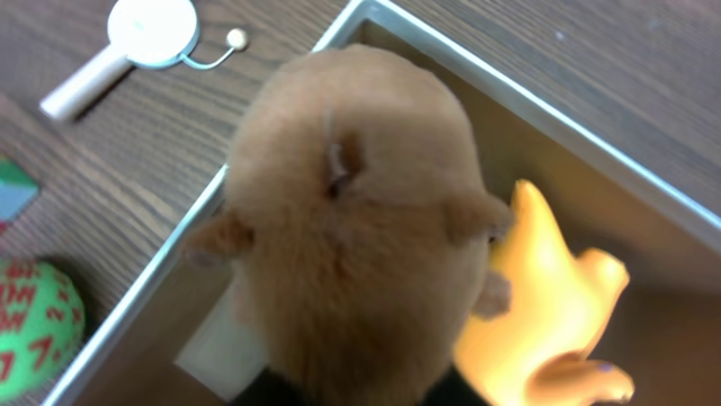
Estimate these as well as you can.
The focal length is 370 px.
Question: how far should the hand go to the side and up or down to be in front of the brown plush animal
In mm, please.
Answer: right by 1, then up by 38

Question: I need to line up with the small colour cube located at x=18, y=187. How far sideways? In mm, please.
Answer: left by 189

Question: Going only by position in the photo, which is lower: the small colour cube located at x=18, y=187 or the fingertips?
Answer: The fingertips.

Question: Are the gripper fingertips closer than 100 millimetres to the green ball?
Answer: No.

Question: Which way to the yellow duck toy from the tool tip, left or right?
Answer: right

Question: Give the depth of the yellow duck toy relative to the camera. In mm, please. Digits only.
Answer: 143

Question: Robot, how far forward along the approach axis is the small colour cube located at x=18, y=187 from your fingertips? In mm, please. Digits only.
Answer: 113

